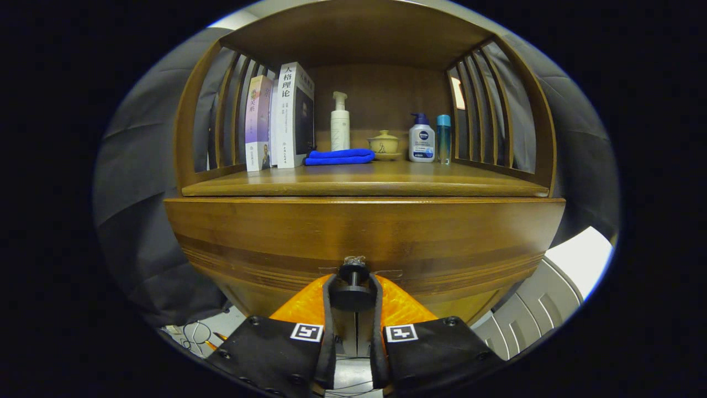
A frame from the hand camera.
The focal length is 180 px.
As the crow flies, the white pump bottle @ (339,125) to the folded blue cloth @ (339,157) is 9.8 cm.
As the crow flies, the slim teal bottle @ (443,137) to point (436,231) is 33.6 cm.
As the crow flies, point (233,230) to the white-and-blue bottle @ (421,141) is 39.5 cm.
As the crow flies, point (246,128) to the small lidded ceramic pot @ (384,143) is 28.8 cm.
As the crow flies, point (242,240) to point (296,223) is 7.4 cm.
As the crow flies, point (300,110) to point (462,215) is 35.4 cm.
